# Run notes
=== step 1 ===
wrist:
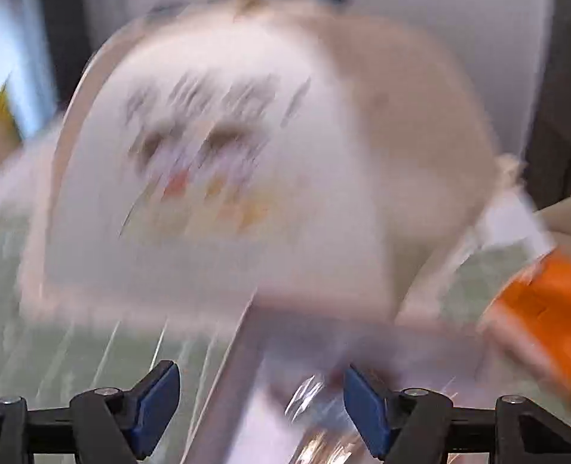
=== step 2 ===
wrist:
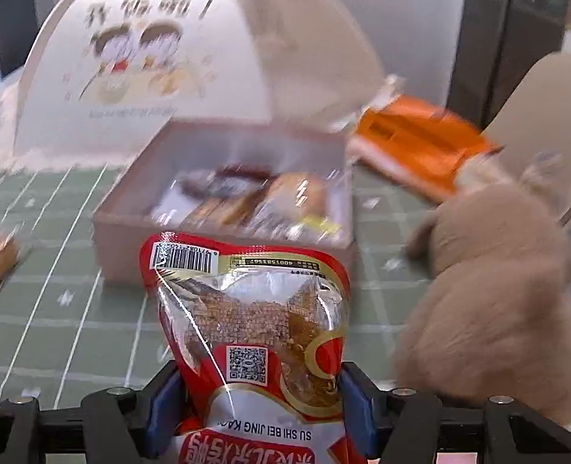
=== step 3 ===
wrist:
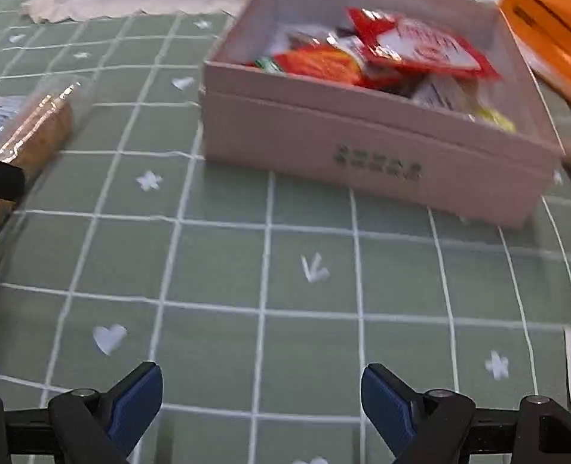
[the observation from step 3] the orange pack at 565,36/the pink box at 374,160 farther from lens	The orange pack
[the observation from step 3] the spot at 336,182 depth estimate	0.26 m
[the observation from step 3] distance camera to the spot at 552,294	0.23 m
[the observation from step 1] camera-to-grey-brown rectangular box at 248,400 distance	0.34 m
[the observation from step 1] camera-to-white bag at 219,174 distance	0.40 m
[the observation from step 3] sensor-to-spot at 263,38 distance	0.32 m
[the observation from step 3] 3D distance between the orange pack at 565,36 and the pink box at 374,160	0.29 m
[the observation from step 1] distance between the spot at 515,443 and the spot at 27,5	3.46 m
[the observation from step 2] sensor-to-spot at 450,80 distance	2.04 m
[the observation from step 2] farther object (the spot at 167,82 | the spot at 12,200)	The spot at 167,82
